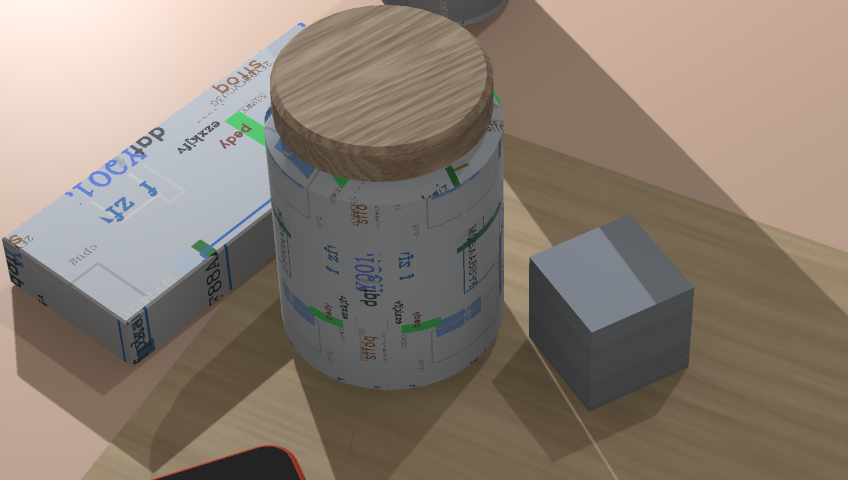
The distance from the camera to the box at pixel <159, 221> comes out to 874 millimetres.
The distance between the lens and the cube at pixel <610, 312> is 817 millimetres.
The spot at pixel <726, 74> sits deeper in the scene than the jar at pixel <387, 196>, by 175 millimetres.
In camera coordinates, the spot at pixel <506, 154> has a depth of 926 millimetres.
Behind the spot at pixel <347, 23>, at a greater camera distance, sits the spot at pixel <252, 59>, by 124 millimetres.
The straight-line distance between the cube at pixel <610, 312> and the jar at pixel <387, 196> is 89 millimetres.
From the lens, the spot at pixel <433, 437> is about 833 millimetres away.
